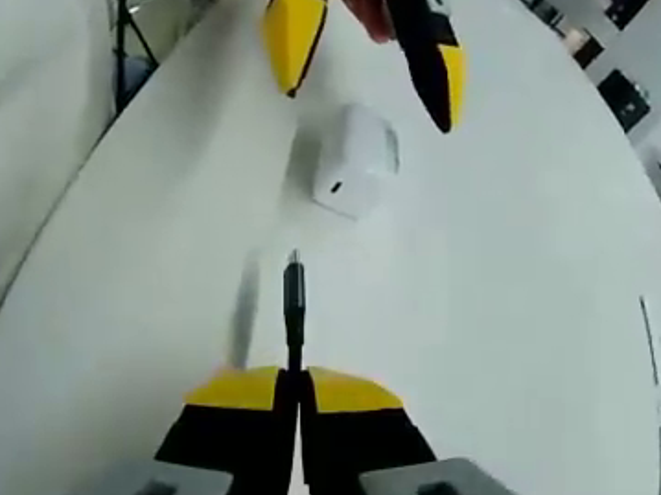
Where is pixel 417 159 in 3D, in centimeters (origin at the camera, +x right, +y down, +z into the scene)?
(6.1, -6.1, 26.4)

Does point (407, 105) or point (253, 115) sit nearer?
point (253, 115)

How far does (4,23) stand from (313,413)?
180mm

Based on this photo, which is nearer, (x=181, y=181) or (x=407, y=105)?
(x=181, y=181)

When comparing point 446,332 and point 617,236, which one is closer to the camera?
point 446,332

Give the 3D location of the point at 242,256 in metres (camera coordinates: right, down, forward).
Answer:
(-0.038, 0.004, 0.166)

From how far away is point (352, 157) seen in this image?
0.179 m

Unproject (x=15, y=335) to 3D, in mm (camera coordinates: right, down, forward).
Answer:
(-110, 36, 103)

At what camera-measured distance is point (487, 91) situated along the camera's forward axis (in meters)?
0.413

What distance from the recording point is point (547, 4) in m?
4.324

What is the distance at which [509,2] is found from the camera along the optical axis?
1114mm

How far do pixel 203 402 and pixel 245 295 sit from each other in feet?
0.244

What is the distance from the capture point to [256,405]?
0.289ft

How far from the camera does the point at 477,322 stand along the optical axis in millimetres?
217

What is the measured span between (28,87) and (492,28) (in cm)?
79.6

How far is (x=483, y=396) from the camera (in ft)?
0.637

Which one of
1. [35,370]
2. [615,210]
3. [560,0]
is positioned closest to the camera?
[35,370]

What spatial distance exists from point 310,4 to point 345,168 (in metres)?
0.078

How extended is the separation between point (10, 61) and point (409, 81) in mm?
307

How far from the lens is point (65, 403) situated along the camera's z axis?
4.07 inches

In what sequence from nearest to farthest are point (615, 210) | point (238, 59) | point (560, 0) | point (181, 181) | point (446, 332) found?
1. point (181, 181)
2. point (446, 332)
3. point (238, 59)
4. point (615, 210)
5. point (560, 0)

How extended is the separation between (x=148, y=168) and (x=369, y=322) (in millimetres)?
126

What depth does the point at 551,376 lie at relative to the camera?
23.2cm
